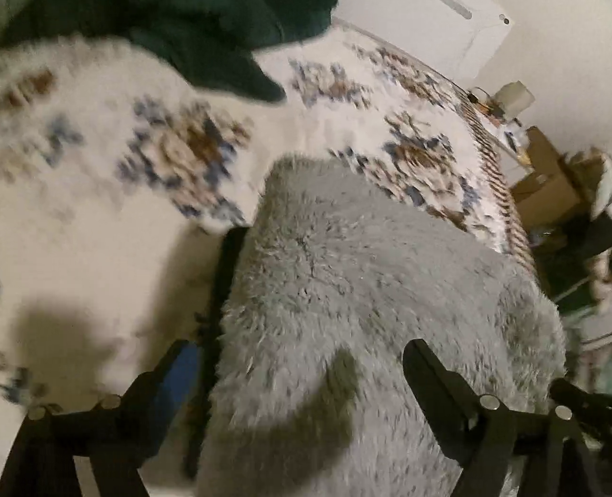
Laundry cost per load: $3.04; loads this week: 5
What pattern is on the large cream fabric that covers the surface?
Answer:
It has a pattern of flower bunches in brown, tan and blue.
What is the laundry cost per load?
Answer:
$3.04 per load
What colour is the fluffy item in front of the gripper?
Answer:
Grey
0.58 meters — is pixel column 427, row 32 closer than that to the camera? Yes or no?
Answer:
No
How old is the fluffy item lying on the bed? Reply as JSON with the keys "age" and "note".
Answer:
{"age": null, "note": "The photo doesn't show how old the fluffy item is."}
